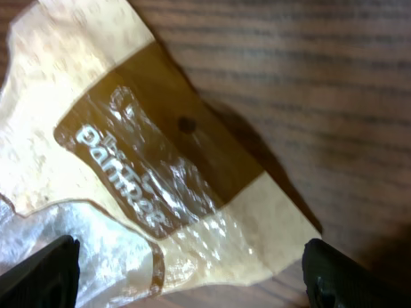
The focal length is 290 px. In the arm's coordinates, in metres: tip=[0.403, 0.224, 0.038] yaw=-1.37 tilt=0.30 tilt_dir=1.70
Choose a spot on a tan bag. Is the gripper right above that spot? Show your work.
Tan bag: at (139, 166)
Where the gripper would land: (218, 206)
Error right in the image ≈ -0.033 m
Error up in the image ≈ 0.015 m
Image right, in the arm's axes = (cos(yaw), sin(yaw)) = (cos(-1.37), sin(-1.37)) = (0.199, -0.980)
Image up, in the arm's axes = (-sin(yaw), cos(yaw)) = (0.980, 0.199)
Move = error right * image right + error up * image up = -0.033 * (0.199, -0.980) + 0.015 * (0.980, 0.199) = (0.008, 0.035) m
Goal = tip + move = (0.403, 0.224) + (0.008, 0.035) = (0.411, 0.259) m
Length of the move = sqrt(0.008^2 + 0.035^2) = 0.036 m
Lined up (within 0.02 m)? 0.036 >= 0.02, so no
